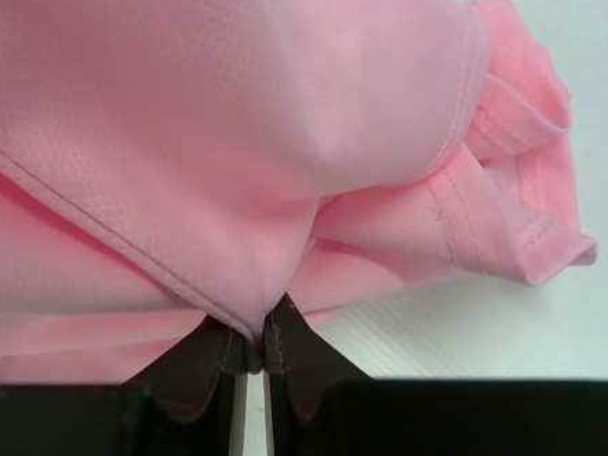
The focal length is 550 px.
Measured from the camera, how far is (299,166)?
13.7cm

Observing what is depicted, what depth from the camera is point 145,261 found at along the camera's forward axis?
0.405 feet

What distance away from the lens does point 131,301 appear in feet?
0.435

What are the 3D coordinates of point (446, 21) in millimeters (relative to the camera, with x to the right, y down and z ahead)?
(47, -69, 184)

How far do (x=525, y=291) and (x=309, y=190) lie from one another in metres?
0.122

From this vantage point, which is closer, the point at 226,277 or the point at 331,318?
the point at 226,277

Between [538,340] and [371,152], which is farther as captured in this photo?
[538,340]

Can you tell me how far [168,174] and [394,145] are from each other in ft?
0.228

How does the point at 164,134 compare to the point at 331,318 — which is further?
the point at 331,318

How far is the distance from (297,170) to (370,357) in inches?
3.89

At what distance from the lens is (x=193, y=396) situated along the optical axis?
0.074 meters

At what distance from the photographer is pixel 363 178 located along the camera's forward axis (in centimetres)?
15.5

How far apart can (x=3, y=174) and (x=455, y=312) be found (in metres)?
0.166

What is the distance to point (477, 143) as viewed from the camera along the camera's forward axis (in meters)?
0.207

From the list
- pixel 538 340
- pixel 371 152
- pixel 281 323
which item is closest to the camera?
pixel 281 323

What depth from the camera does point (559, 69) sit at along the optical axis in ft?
0.755

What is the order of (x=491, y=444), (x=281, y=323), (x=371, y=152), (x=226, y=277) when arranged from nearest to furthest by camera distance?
(x=491, y=444) → (x=281, y=323) → (x=226, y=277) → (x=371, y=152)

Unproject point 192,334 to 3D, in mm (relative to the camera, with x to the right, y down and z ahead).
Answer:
(-21, 20, 103)

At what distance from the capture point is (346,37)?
169 mm

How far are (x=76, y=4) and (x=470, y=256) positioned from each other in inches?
5.21

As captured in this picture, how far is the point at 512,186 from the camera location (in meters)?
0.212

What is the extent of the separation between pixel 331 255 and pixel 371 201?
0.031 meters

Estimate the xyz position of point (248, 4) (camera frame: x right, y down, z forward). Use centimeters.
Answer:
(-1.2, -4.9, 11.7)
